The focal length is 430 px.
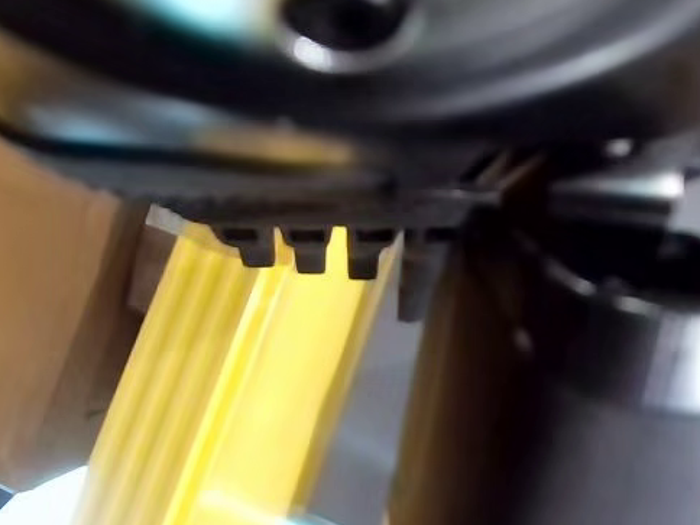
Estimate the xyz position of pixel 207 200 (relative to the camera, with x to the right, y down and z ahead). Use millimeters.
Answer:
(-23, -10, 71)

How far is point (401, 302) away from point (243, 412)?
0.441 feet

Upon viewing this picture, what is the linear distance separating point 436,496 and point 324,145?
0.164ft

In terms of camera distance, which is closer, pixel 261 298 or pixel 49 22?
pixel 49 22

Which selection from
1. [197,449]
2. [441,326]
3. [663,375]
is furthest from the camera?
[197,449]

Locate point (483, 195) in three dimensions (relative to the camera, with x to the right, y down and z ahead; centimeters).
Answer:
(1.9, -0.9, 6.2)

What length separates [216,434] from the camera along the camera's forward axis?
20.3 centimetres

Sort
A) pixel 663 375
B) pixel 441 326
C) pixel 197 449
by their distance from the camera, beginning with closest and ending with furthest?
pixel 663 375
pixel 441 326
pixel 197 449

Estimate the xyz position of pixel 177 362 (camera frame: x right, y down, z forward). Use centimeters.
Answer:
(-8.4, 4.9, 20.3)

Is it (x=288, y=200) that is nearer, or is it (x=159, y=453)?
(x=288, y=200)

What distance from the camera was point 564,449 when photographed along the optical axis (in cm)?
4.6

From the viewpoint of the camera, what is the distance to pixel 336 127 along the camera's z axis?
0.167ft

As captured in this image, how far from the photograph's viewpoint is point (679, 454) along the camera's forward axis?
44 millimetres

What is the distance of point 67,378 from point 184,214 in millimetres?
424

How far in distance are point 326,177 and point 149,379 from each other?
0.189m

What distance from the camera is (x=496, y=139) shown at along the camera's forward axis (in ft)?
0.169

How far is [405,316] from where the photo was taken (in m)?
0.139

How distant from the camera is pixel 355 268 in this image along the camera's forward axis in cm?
14.9

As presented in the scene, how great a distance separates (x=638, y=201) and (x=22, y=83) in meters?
0.072

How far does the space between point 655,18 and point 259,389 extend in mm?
235

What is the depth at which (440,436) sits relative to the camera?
0.059m

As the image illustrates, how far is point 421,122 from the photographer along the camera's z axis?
0.164ft
